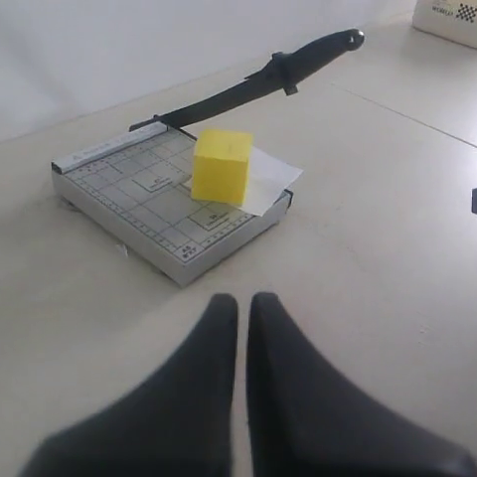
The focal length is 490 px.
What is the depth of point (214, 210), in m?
0.539
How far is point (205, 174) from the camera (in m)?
0.528
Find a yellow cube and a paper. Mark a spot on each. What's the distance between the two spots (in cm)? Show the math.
Yellow cube: at (222, 153), depth ≈ 52.0 cm
Paper: at (272, 174), depth ≈ 59.7 cm
Offset across the image ≈ 6.0 cm
Depth offset = 59.7 − 52.0 = 7.7 cm
Total distance = √(offset across the image² + depth offset²) = √(6.0² + 7.7²) = 9.8 cm
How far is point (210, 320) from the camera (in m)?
0.099
